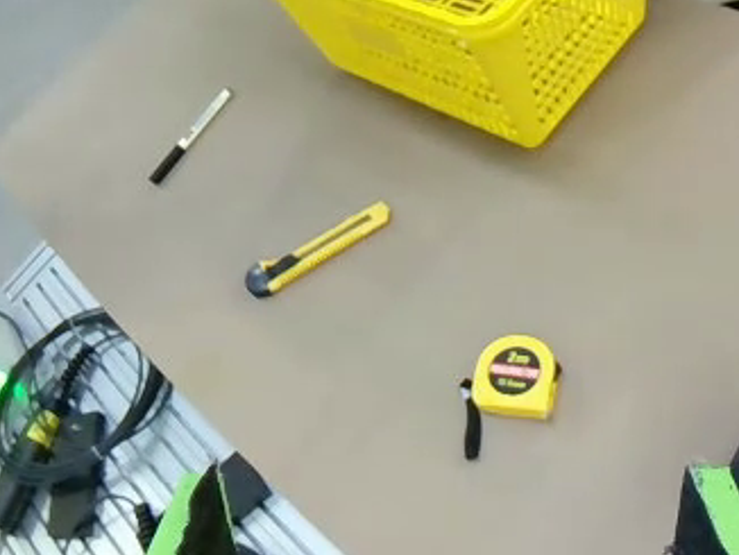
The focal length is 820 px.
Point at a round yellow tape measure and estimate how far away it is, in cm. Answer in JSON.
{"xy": [517, 370], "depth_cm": 58.3}
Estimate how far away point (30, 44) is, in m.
3.023
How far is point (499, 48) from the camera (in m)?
0.583
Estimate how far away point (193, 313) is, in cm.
74.2
